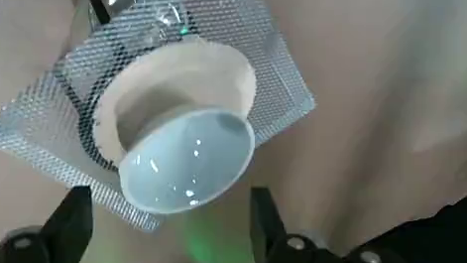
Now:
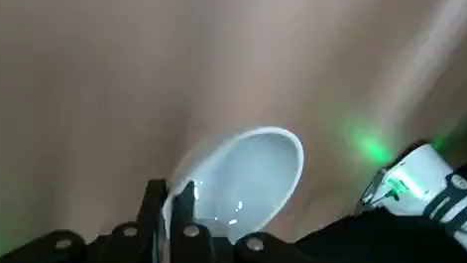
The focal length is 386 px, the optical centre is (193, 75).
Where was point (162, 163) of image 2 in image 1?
[379, 117]
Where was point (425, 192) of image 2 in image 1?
out of view
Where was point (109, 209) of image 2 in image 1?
[328, 165]
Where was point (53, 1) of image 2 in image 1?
out of view
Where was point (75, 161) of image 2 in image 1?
[319, 116]
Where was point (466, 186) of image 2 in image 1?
out of view
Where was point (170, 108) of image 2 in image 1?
[401, 61]
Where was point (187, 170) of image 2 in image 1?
moved
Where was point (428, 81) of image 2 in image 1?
out of view
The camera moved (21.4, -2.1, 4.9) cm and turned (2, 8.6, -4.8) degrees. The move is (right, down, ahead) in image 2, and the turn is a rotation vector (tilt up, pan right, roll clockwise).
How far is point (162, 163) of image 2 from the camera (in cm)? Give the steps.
In image 1: (379, 117)
Lens distortion: small
Corrected for the turn = (379, 117) rotated by (-2, -8.6, 4.8) degrees = (308, 140)
Disparity in x = 308 - 162 = 146 px
Pixels from centre = 308 - 193 = 115 px
Depth = (focal length * move right - pixels from centre * move ahead) / disparity = (386 * 21.4 - 115 * 4.9) / 146 = (8260.4 - 563.5) / 146 = 7696.9 / 146 = 52.7 cm
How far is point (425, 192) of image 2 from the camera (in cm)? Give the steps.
In image 1: out of view, so can't triangulate
Estimated depth ≈ 89.1 cm
